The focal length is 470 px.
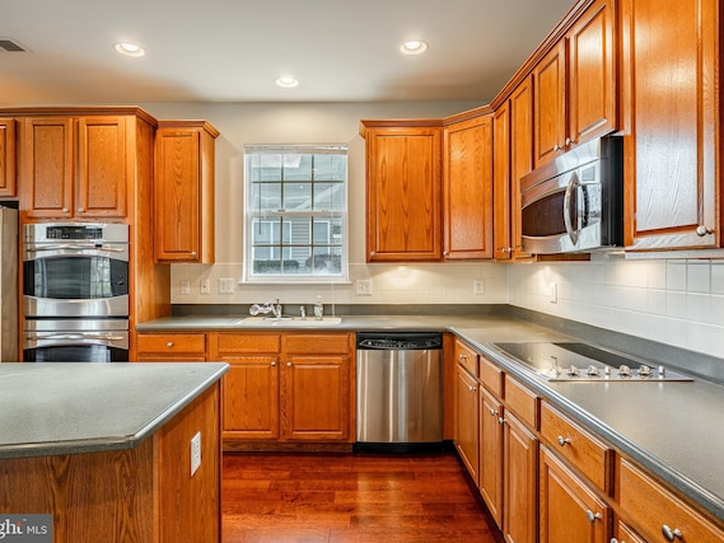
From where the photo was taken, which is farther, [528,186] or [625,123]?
[528,186]

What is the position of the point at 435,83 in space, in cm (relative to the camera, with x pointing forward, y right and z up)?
(340, 54, 138)

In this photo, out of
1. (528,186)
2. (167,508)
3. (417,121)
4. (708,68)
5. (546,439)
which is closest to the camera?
(708,68)

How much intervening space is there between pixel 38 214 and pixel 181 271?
1019 mm

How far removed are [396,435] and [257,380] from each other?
40.3 inches

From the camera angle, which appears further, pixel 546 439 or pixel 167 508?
pixel 546 439

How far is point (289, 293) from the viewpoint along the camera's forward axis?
380 centimetres

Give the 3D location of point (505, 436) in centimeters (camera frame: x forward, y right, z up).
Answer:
(204, 63, -73)

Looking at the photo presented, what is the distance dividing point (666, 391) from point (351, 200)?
273 centimetres

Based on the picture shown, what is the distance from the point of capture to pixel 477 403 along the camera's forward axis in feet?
8.21

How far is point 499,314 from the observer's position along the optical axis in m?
3.74

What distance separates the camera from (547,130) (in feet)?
7.11

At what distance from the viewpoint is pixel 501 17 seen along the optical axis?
2.53 meters

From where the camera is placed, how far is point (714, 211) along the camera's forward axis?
112 centimetres

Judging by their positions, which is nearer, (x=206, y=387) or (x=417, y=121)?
(x=206, y=387)

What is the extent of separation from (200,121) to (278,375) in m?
1.97

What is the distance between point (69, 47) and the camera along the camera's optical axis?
2911 mm

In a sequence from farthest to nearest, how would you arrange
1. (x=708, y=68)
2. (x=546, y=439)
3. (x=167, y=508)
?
1. (x=546, y=439)
2. (x=167, y=508)
3. (x=708, y=68)

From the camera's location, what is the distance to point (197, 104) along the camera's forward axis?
151 inches

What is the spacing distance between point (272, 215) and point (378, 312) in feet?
3.87

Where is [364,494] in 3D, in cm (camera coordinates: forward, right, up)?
(269, 2, -129)

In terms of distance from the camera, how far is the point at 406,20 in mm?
2558

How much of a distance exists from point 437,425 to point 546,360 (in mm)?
1338
